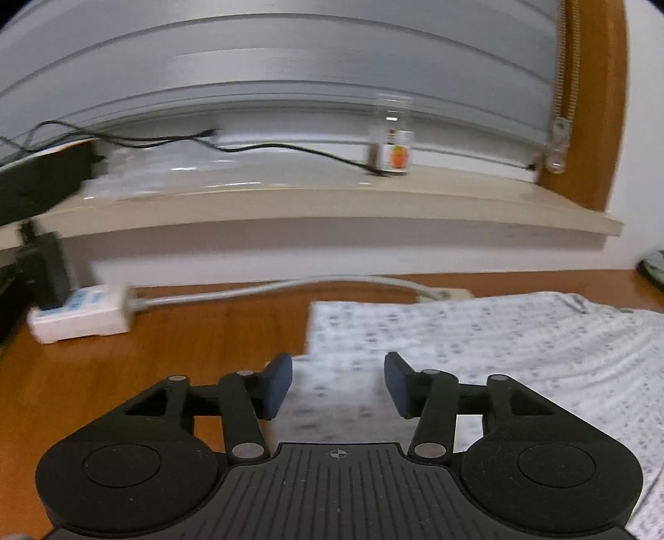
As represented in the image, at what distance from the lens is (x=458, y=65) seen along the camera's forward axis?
11.76 inches

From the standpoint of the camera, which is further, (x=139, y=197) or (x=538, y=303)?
(x=538, y=303)

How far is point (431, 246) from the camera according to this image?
1.148 feet

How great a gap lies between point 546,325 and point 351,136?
0.307 meters

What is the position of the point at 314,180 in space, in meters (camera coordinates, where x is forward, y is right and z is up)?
(0.264, -0.021, 0.092)

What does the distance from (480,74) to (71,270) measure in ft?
1.800

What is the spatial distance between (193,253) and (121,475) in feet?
0.934

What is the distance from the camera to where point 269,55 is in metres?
0.264

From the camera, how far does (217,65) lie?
257mm

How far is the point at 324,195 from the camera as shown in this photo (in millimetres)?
254

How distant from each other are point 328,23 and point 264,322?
1.077 ft

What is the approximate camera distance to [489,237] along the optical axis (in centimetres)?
36.0

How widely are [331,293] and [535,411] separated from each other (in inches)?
10.00

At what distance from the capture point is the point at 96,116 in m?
0.242

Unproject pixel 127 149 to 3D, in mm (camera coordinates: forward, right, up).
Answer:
(274, -245, 156)

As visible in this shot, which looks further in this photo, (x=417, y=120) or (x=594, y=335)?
(x=417, y=120)

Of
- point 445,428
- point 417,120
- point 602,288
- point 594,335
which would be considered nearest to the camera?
point 445,428

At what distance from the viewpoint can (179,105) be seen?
10.52 inches

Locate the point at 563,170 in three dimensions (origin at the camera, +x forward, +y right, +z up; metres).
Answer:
(0.369, 0.351, 0.179)

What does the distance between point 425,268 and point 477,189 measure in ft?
0.370

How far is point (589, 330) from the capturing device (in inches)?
10.30

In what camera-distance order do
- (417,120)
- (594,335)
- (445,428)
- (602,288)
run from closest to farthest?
1. (445,428)
2. (594,335)
3. (417,120)
4. (602,288)
